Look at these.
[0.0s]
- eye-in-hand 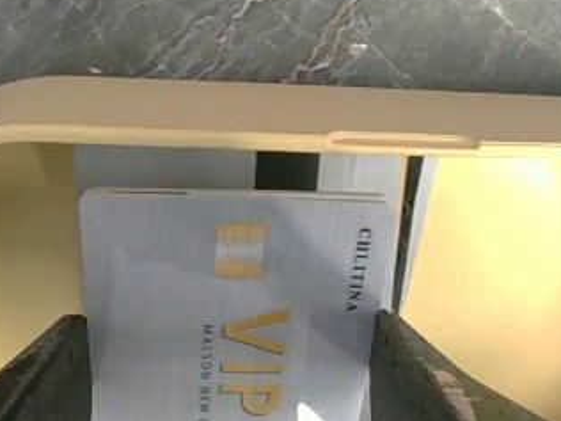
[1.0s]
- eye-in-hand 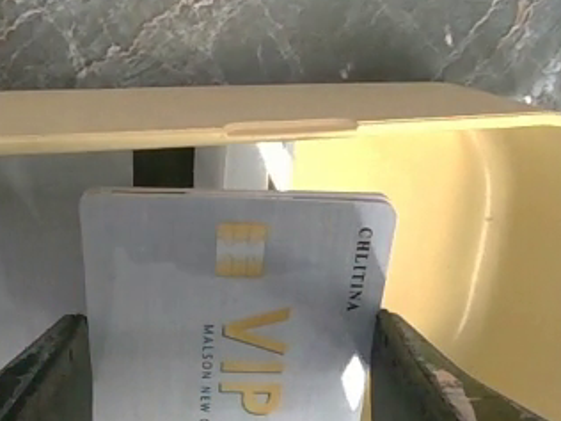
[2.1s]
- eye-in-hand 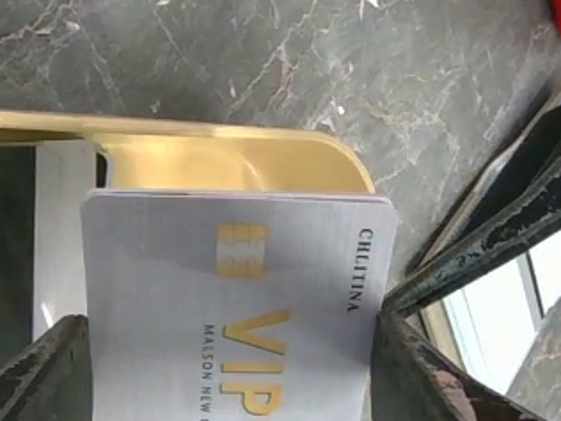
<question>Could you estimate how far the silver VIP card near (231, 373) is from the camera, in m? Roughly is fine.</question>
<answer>0.15 m</answer>
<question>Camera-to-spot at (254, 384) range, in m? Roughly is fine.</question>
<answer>0.15 m</answer>
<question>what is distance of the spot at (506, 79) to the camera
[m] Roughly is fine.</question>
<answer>0.36 m</answer>
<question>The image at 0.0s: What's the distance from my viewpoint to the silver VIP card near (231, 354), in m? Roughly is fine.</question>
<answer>0.14 m</answer>
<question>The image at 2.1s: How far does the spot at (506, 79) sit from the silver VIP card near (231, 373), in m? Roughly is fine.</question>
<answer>0.26 m</answer>
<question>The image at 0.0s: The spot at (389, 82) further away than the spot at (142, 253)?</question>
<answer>yep</answer>
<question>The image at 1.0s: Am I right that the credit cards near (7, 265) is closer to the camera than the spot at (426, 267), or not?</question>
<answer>yep</answer>
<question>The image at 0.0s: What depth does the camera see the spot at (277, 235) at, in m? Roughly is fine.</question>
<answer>0.13 m</answer>
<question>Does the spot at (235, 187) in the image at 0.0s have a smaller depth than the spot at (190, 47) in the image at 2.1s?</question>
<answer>yep</answer>
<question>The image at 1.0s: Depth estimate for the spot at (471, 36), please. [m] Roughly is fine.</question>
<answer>0.20 m</answer>
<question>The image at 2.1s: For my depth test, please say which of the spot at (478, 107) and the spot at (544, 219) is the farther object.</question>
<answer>the spot at (478, 107)</answer>
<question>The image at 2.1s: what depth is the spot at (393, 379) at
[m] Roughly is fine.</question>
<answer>0.12 m</answer>
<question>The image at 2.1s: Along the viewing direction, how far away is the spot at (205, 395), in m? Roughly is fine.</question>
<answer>0.15 m</answer>
